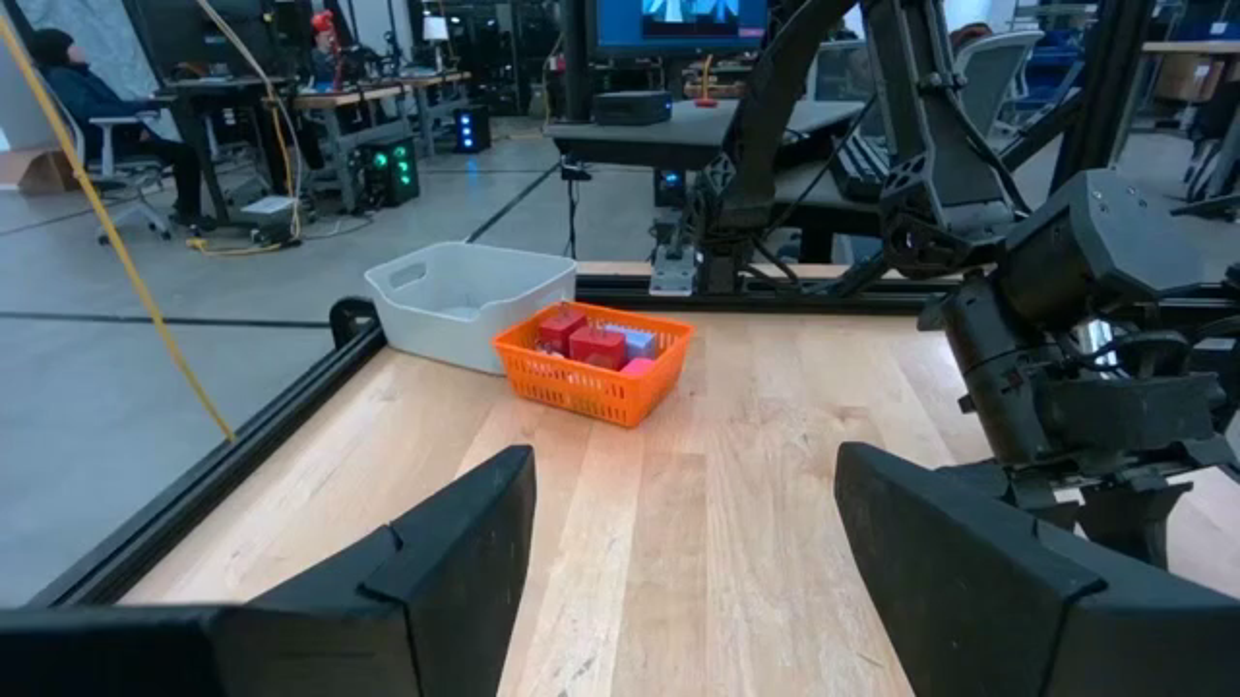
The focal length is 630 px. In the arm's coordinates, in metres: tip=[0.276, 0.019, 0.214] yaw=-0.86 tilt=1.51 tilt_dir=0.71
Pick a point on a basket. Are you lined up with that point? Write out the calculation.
Basket: at (584, 388)
Spot straight below the gripper: below the picture
Gap right in the picture ≈ -0.049 m
Gap up in the picture ≈ 0.375 m
Picture right, in the arm's axes = (cos(yaw), sin(yaw)) = (cos(-0.86), sin(-0.86)) = (0.652, -0.758)
Picture up, in the arm's axes = (-sin(yaw), cos(yaw)) = (0.758, 0.652)
Move = gap right × picture right + gap up × picture up = -0.049 × (0.652, -0.758) + 0.375 × (0.758, 0.652) = (0.252, 0.282) m
Goal = tip + move = (0.276, 0.019) + (0.252, 0.282) = (0.528, 0.301) m
Length of the move = √(0.252² + 0.282²) = 0.378 m
Lined up (within 0.02 m)? 0.378 ≥ 0.02, so no
